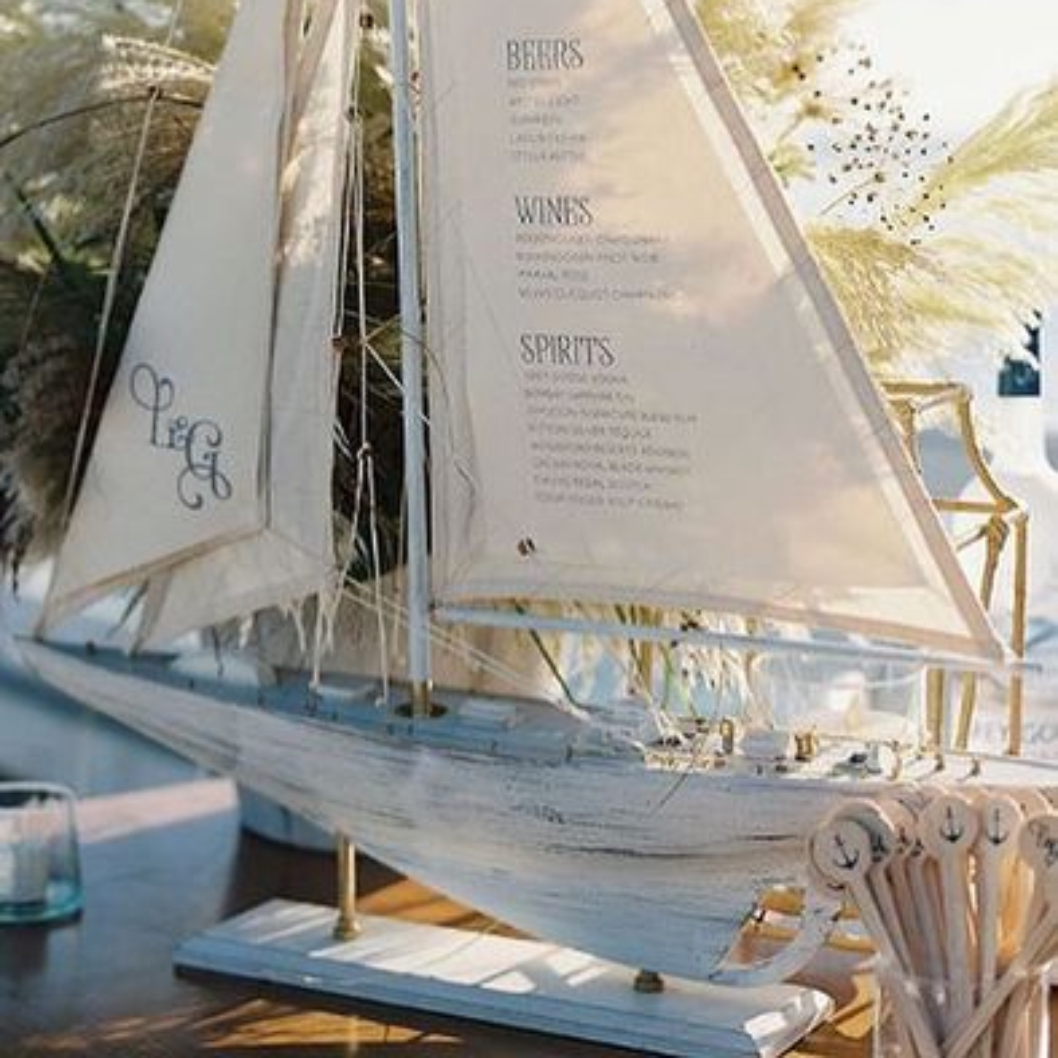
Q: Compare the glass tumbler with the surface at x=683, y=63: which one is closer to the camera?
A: The surface at x=683, y=63
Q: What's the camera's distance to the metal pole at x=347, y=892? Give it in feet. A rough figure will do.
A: About 7 ft
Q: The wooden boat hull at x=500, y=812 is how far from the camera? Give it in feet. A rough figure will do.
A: About 6 ft
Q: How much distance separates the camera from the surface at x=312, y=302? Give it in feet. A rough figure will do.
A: About 7 ft
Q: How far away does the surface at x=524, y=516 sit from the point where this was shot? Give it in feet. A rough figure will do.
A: About 6 ft
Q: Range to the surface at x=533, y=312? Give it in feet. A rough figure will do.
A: About 6 ft
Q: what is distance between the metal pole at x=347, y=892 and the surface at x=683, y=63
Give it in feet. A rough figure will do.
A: About 2 ft
